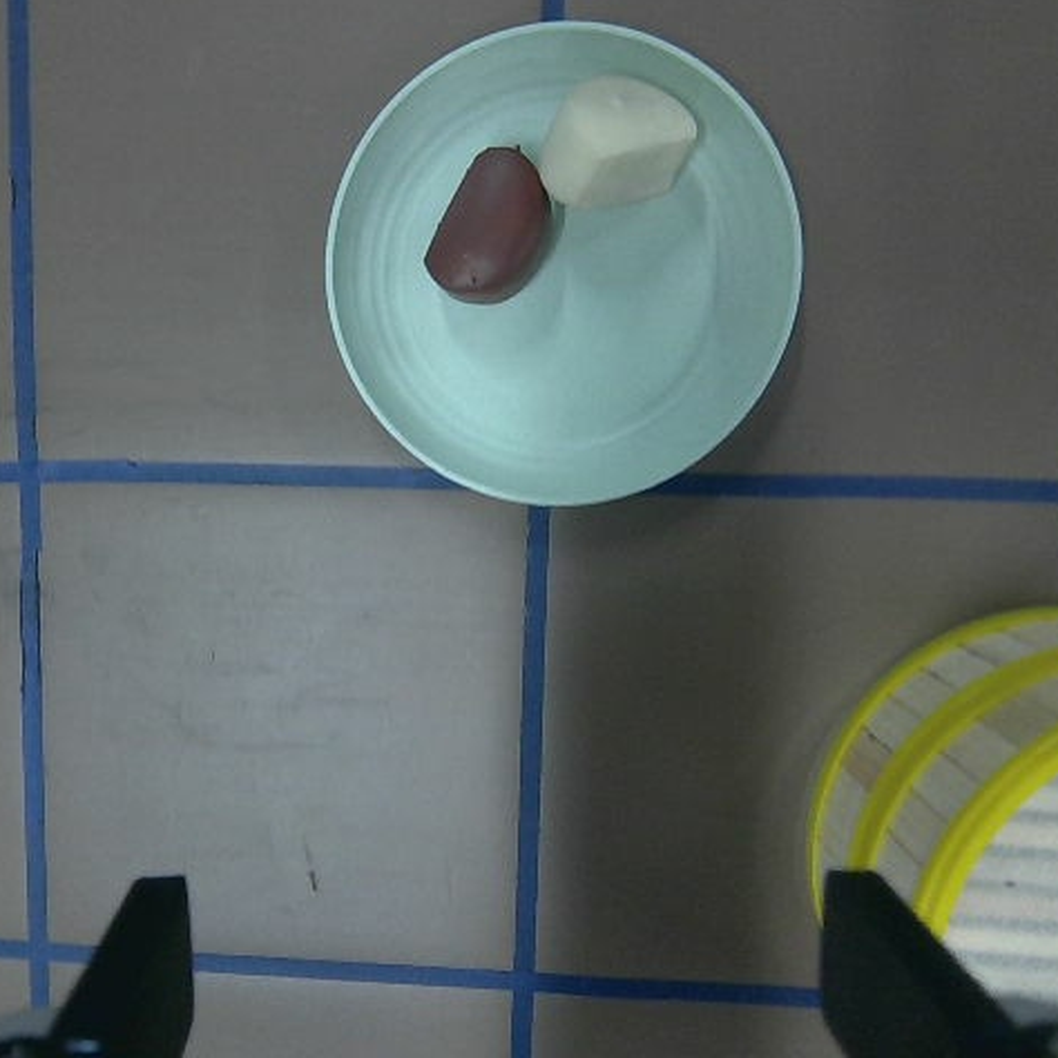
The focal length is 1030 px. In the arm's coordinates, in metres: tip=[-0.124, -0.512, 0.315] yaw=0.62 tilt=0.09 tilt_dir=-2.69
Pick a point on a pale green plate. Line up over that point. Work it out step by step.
Pale green plate: at (579, 389)
Where the gripper would land: (510, 588)
Error right in the picture ≈ 0.030 m
Error up in the picture ≈ 0.090 m
Picture right, in the arm's axes = (cos(yaw), sin(yaw)) = (cos(0.62), sin(0.62)) = (0.814, 0.581)
Picture up, in the arm's axes = (-sin(yaw), cos(yaw)) = (-0.581, 0.814)
Move = error right * picture right + error up * picture up = 0.030 * (0.814, 0.581) + 0.090 * (-0.581, 0.814) = (-0.028, 0.091) m
New position = tip + move = (-0.124, -0.512) + (-0.028, 0.091) = (-0.152, -0.421) m
Distance to move = sqrt((-0.028)^2 + 0.091^2) = 0.095 m
Lined up already (within 0.02 m)? 0.095 >= 0.02, so no
